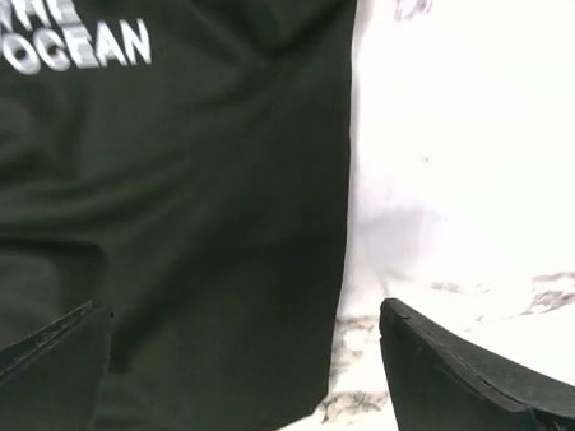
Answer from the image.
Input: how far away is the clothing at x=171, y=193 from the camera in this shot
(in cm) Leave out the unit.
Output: 20
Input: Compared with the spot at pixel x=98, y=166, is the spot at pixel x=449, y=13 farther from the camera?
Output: no
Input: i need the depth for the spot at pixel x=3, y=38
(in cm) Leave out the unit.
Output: 20
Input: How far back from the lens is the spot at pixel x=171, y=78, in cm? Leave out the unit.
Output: 19
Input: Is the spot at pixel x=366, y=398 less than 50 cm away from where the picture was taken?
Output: yes
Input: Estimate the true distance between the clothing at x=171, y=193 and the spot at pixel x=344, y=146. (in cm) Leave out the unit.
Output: 7
